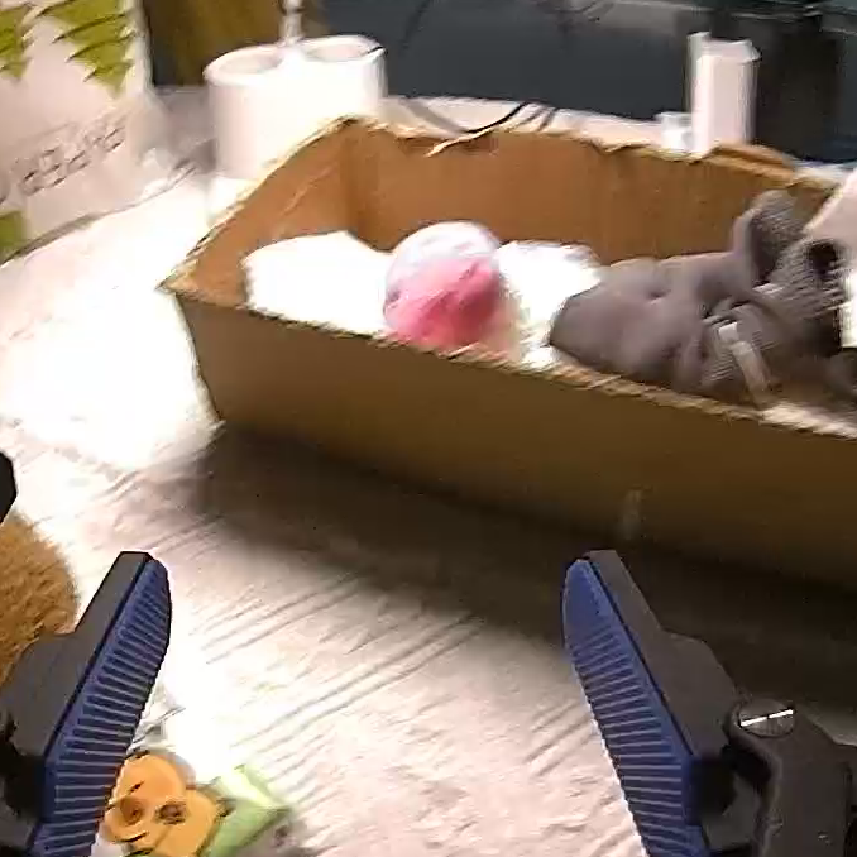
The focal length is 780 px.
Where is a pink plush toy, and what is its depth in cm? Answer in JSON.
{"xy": [444, 287], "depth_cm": 21.9}
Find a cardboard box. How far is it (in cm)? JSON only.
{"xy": [613, 458], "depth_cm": 18.9}
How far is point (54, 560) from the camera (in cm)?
20.6
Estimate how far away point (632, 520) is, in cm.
20.5
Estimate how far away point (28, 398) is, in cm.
29.7
